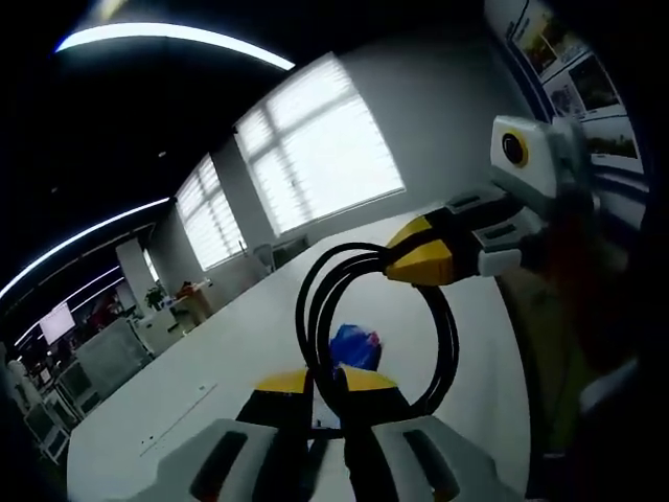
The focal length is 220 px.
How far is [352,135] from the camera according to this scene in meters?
1.91

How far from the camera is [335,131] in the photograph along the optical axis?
6.464 feet

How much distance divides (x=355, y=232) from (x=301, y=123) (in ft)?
5.02

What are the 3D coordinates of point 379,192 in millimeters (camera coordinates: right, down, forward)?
(495, -721, 2059)

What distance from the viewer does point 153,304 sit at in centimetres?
257.2

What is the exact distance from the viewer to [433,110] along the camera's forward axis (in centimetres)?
143.9

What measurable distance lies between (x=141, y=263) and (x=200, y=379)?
19.474 feet

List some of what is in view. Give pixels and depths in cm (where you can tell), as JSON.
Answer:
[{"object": "black cable", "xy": [314, 304]}, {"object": "white table", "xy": [209, 366], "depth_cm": 50.4}]

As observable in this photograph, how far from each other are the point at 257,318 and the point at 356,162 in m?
1.85

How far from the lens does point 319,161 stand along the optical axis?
2193mm

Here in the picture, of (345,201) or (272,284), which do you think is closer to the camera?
(272,284)

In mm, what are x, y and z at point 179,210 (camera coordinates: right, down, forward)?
(-3268, -1204, 3895)

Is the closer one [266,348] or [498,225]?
[498,225]

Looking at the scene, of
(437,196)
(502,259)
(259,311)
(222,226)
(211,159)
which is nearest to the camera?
(502,259)

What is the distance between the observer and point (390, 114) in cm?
164.2

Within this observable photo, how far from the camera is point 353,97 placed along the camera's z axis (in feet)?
5.65

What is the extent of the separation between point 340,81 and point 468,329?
8.030 ft

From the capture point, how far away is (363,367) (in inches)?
11.57
